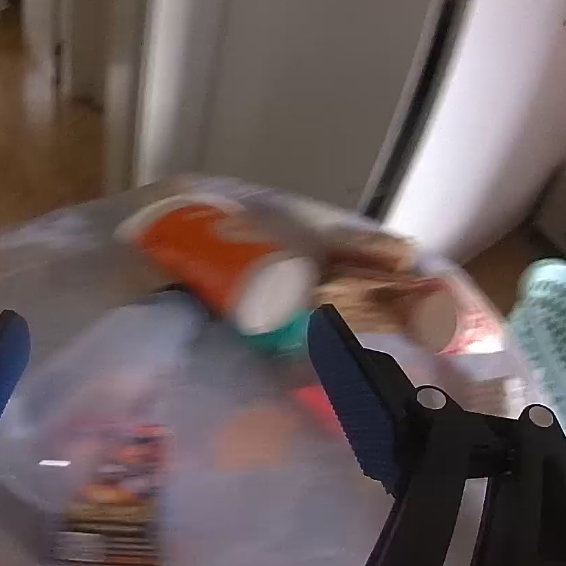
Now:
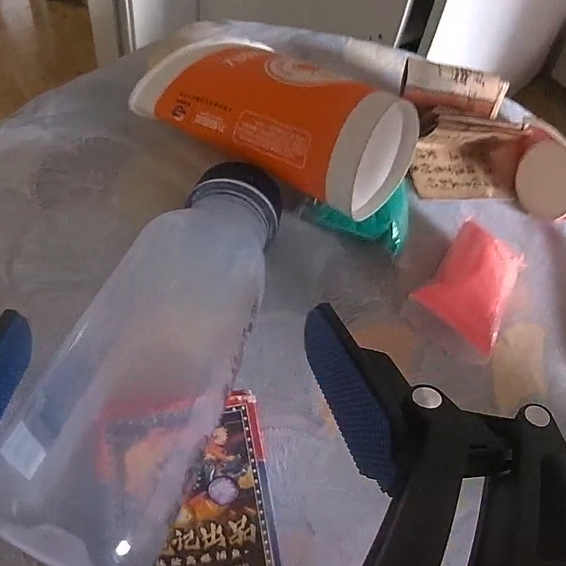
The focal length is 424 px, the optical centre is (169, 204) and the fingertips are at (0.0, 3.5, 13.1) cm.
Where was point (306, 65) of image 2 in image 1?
[244, 225]
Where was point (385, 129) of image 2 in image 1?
[281, 277]
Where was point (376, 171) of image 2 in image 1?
[273, 305]
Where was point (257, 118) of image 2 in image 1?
[199, 258]
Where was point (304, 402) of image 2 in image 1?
[200, 448]
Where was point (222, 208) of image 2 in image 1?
[163, 311]
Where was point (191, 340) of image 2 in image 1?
[129, 388]
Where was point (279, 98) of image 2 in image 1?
[212, 247]
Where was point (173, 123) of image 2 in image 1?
[148, 251]
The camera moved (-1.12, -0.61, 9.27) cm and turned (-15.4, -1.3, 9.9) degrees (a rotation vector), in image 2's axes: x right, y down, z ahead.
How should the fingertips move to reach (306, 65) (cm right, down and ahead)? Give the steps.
In image 1: (244, 225)
Lens distortion: too large to triangulate
Estimated depth ≈ 17.6 cm
Right of the camera ≈ 6.2 cm
Down from the camera ≈ -6.2 cm
Offset = (right, down, depth) - fingertips = (6.2, -6.2, 17.6) - (0.0, 3.5, 13.1) = (6.2, -9.7, 4.5) cm
Between the fingers? no
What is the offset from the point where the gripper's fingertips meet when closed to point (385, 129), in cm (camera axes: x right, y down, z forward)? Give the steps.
In image 1: (281, 277)
Lens distortion: too large to triangulate
Estimated depth ≈ 14.2 cm
Right of the camera ≈ 8.1 cm
Down from the camera ≈ -2.8 cm
Offset = (right, down, depth) - fingertips = (8.1, -2.8, 14.2) - (0.0, 3.5, 13.1) = (8.1, -6.3, 1.1) cm
Between the fingers? no
